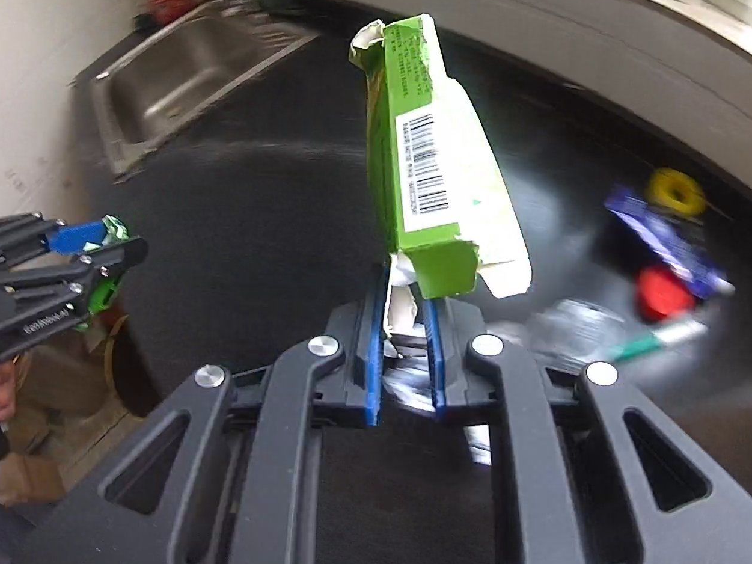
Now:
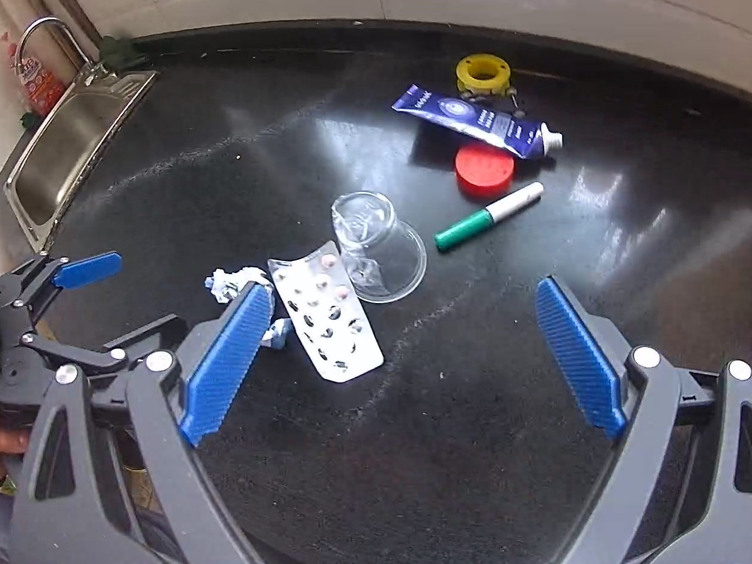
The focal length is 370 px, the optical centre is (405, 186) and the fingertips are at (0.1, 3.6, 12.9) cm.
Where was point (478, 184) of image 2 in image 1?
[656, 310]
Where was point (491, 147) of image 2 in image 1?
[673, 275]
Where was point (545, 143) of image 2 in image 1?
[719, 288]
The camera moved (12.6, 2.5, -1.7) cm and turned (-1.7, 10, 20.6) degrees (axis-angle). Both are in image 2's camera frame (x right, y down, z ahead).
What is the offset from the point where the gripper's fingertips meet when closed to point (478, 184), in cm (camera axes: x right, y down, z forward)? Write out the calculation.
Same point in image 1: (656, 310)
Lens distortion: too large to triangulate
Depth by eye ~ 29.6 cm
Right of the camera = (x - centre x) * depth / focal length = (478 - 405) * 29.6 / 370 = 5.8 cm
Down from the camera = (y - centre y) * depth / focal length = (184 - 186) * 29.6 / 370 = -0.2 cm
Offset = (right, down, depth) - fingertips = (5.8, -0.2, 29.6) - (0.1, 3.6, 12.9) = (5.7, -3.8, 16.7) cm
Between the fingers? no
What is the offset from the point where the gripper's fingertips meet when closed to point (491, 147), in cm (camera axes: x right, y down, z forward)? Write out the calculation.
Same point in image 1: (673, 275)
Lens distortion: too large to triangulate
Depth by eye ~ 31.3 cm
Right of the camera = (x - centre x) * depth / focal length = (491 - 405) * 31.3 / 370 = 7.3 cm
Down from the camera = (y - centre y) * depth / focal length = (147 - 186) * 31.3 / 370 = -3.3 cm
Offset = (right, down, depth) - fingertips = (7.3, -3.3, 31.3) - (0.1, 3.6, 12.9) = (7.2, -6.9, 18.4) cm
Between the fingers? no
